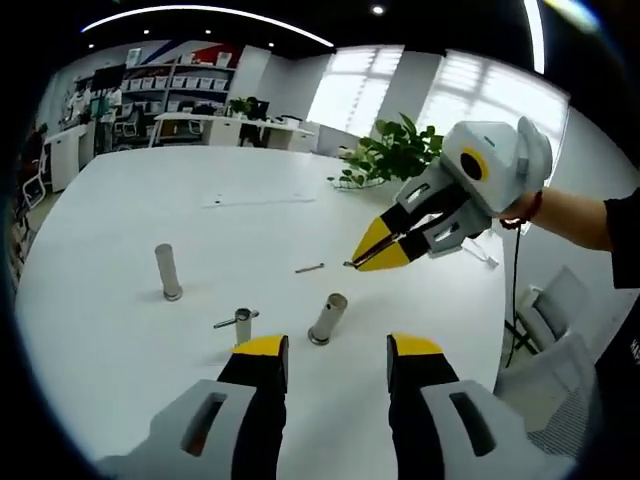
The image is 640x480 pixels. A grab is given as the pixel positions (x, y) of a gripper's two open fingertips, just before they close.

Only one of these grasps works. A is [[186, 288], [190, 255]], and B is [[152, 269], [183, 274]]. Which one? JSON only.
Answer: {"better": "B", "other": "slips"}

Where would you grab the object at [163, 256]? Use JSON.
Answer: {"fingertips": [[151, 276], [185, 268]]}

